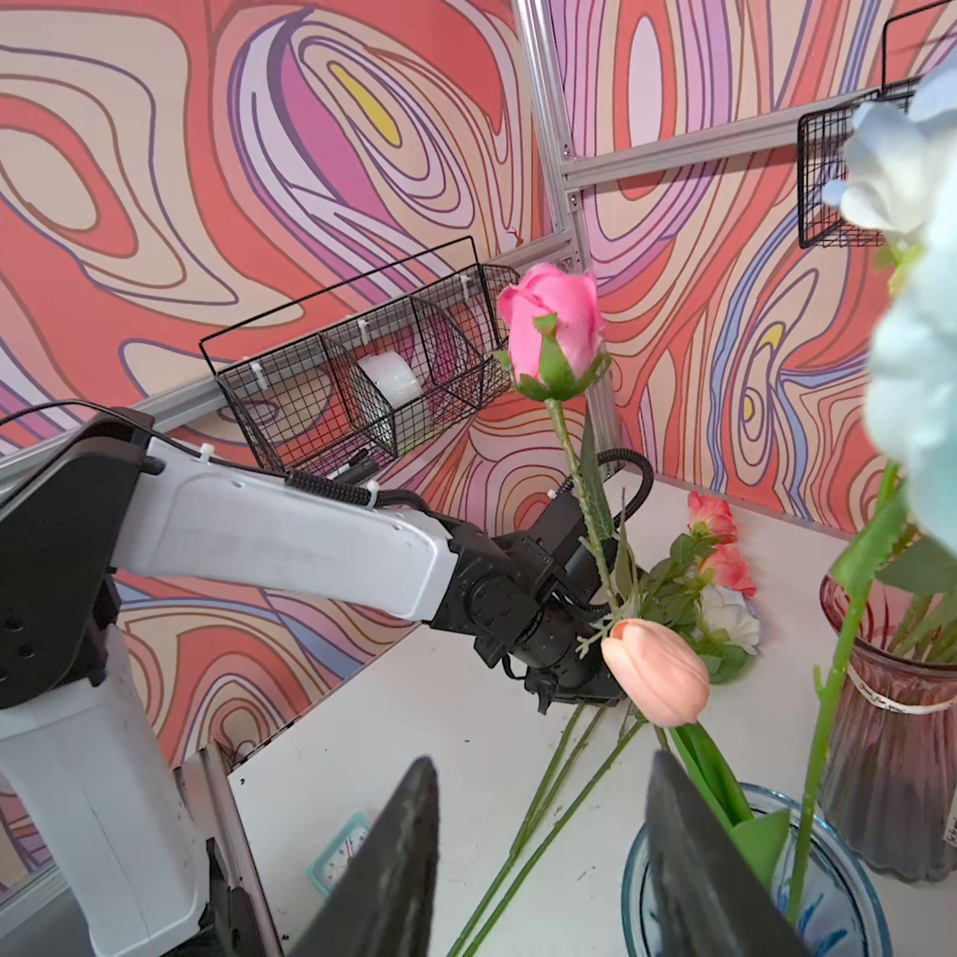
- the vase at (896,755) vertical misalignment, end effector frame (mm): down: 214
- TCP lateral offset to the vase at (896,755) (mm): right: 235
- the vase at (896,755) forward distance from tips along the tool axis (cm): 17
